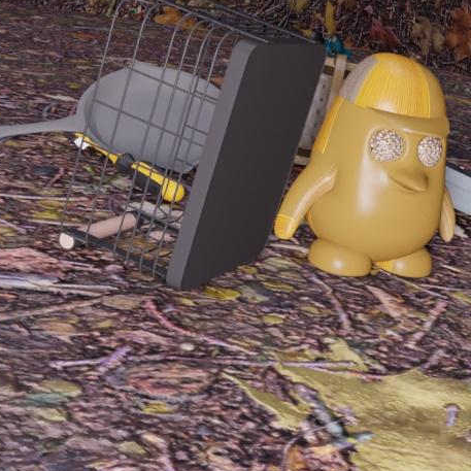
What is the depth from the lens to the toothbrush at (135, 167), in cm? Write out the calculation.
Edges: (75, 133), (182, 197)
Physical span across the line of sight ≈ 13.8 cm
Span in pixels = √((182 - 75)² + (197 - 133)²) = 125 px
Focal length ≈ 950 px
Distance from the camera = focal length · physical span / span in pixels = 950 · 13.8 / 125 = 104.9 cm
